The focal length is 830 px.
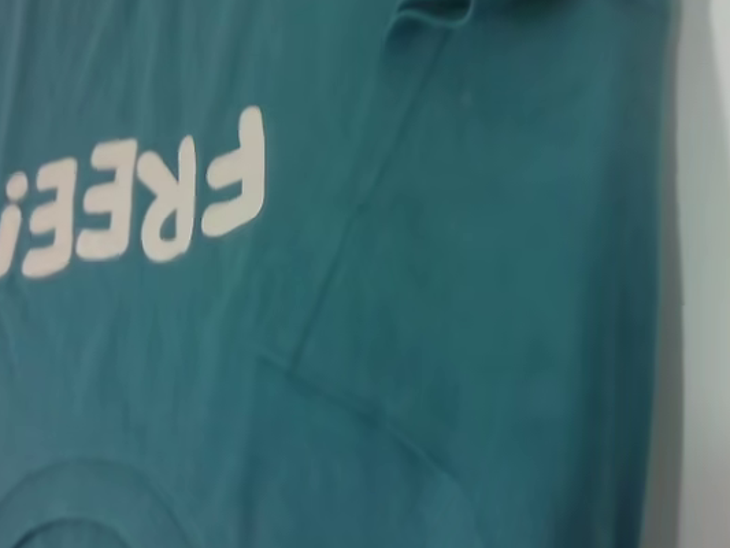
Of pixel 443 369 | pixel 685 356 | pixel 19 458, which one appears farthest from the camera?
pixel 19 458

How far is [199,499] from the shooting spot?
1.019 feet

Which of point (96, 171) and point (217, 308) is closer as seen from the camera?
point (217, 308)

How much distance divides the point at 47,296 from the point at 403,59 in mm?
205

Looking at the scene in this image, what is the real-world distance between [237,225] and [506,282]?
0.121 m

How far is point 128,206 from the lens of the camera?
0.367 metres

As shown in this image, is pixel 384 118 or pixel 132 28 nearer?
pixel 384 118

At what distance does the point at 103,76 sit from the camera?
0.397 metres

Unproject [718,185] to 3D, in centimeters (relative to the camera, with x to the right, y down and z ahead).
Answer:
(9.5, -2.4, 22.2)

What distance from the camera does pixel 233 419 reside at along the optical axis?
0.308 m

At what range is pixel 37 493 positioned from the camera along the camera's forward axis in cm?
36.6

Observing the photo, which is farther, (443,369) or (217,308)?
(217,308)

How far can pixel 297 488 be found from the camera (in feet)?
0.938

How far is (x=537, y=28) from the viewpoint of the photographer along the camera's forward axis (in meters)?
0.260

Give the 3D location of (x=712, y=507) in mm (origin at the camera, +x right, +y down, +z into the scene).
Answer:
(89, 60, 210)

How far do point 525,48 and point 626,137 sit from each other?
0.155 feet

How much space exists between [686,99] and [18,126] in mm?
332

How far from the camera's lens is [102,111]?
0.392 metres

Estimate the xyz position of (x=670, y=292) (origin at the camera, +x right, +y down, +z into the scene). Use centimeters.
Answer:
(8.3, 0.5, 22.5)

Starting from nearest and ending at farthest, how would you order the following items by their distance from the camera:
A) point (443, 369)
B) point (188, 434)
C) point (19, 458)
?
1. point (443, 369)
2. point (188, 434)
3. point (19, 458)

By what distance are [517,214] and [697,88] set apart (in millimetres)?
61

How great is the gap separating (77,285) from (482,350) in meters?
0.207

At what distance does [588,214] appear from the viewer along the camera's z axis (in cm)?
23.7
